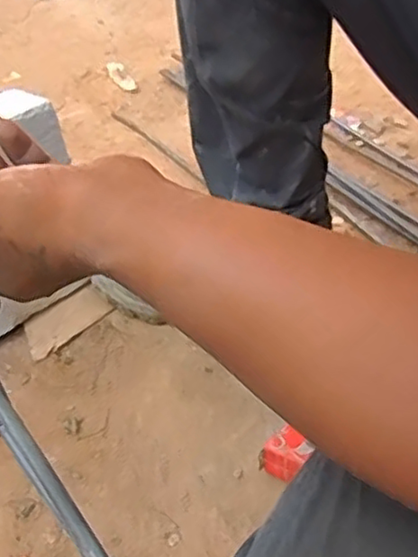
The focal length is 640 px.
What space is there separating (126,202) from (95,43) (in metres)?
1.13

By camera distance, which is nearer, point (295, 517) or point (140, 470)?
point (295, 517)

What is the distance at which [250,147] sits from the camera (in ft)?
1.82

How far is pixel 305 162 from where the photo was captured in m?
0.57

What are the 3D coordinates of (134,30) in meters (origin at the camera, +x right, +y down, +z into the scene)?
(-0.147, -0.467, 1.344)

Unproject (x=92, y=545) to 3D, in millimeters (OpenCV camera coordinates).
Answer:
(-47, 108, 243)

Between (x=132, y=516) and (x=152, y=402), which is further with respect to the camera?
(x=152, y=402)

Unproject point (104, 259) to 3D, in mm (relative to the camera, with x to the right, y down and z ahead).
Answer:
(-43, -6, 264)

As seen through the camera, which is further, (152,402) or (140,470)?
(152,402)

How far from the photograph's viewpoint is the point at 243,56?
502mm

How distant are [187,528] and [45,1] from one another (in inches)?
51.67

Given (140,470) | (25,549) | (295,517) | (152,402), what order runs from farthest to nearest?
(152,402)
(140,470)
(25,549)
(295,517)

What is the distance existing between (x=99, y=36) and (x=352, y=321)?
4.111 ft

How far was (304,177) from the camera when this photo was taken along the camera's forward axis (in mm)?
584

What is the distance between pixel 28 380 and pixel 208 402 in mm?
192

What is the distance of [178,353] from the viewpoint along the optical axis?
0.68 m

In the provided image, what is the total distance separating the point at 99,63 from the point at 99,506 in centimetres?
90.3

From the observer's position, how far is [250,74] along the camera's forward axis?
1.679 ft

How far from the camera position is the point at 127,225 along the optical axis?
26.2cm

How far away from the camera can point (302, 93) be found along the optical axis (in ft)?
1.77

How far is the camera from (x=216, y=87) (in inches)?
20.95

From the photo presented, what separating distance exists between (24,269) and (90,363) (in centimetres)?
40.0

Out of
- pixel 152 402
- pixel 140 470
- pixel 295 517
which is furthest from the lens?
pixel 152 402
